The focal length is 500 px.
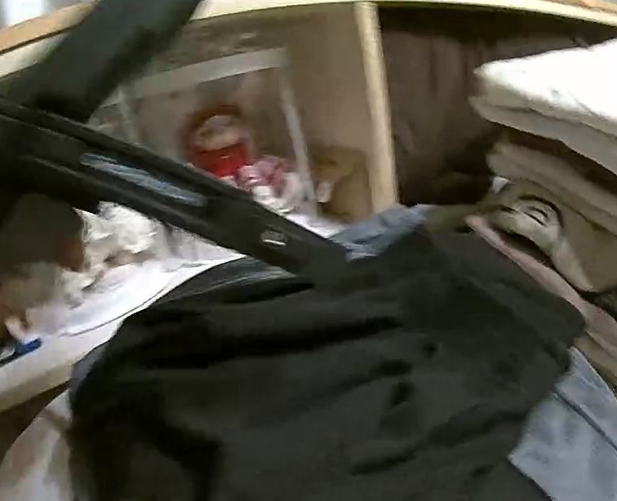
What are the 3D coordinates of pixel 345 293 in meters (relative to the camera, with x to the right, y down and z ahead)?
(0.019, 0.022, 0.263)

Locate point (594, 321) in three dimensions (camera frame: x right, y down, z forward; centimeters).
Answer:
(21.9, 4.4, 33.7)

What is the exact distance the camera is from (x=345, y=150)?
52.9cm

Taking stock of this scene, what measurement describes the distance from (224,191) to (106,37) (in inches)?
2.89

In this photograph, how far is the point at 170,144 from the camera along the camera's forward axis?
0.51 meters

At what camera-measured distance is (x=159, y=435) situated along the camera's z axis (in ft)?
0.72

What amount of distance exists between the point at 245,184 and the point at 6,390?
31.9cm

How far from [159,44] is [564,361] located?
220 mm

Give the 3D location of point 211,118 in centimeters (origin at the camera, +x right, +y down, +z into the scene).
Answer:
(-10.7, -15.3, 55.0)

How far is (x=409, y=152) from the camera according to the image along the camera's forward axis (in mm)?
527

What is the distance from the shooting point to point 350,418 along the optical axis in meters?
0.21

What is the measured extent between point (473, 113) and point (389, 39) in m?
0.14

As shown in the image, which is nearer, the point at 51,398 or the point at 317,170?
the point at 51,398

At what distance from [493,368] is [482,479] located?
0.168ft

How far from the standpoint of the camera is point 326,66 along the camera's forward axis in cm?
50.0

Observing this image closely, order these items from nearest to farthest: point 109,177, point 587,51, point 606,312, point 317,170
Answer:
point 109,177
point 606,312
point 587,51
point 317,170

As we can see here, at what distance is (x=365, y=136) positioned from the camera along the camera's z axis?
0.50m

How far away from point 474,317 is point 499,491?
8.4 centimetres

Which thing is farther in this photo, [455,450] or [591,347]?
[591,347]

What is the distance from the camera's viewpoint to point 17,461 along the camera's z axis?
1.047 ft

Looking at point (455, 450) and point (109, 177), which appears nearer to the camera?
point (109, 177)

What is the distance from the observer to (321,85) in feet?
1.70

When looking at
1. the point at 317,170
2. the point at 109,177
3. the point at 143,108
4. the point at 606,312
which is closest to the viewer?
the point at 109,177
